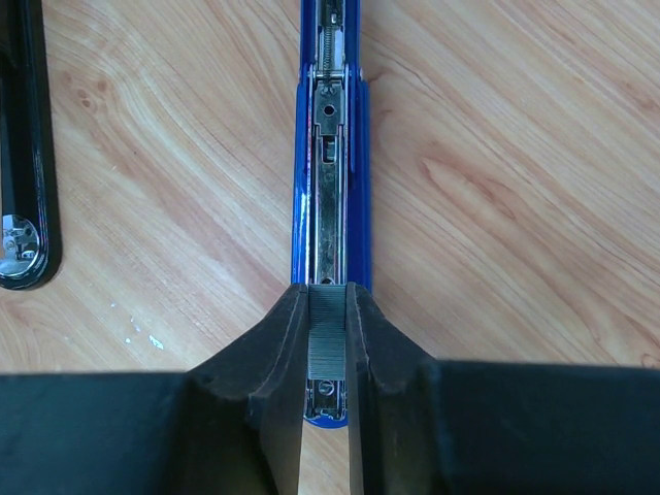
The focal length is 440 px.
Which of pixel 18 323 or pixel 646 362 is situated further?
pixel 18 323

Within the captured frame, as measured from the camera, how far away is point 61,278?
209 mm

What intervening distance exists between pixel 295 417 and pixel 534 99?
0.172m

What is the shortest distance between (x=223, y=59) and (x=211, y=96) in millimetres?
18

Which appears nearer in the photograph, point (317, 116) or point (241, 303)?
point (317, 116)

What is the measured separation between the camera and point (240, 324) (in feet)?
0.662

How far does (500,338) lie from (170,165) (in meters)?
0.169

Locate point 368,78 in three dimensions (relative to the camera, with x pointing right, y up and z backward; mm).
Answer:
(18, 77, -201)

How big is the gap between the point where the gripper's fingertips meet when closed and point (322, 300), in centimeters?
0.6

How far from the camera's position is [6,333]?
0.689 ft

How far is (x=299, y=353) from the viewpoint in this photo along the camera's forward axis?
11.3 centimetres

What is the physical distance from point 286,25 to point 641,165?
17.0 centimetres

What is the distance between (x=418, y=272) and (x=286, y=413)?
126 mm

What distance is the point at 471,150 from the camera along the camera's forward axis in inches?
7.74

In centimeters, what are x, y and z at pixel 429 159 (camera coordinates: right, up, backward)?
(4.4, 3.9, -19.8)

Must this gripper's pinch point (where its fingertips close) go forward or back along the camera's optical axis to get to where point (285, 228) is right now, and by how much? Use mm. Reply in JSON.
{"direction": "forward", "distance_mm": 52}

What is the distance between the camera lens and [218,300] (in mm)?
203

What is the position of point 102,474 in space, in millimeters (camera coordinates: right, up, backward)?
(-15, -15, -29)

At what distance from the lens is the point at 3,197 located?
0.204m

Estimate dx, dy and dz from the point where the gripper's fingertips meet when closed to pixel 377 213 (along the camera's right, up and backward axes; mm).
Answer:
(29, 32, -49)

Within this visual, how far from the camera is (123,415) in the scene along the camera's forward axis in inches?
1.26

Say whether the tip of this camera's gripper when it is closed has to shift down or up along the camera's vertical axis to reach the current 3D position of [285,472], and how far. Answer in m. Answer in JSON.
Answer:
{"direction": "down", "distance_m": 0.025}

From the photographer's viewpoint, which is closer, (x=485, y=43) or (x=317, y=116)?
(x=317, y=116)

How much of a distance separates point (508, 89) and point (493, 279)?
0.279ft

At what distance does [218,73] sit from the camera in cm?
20.7
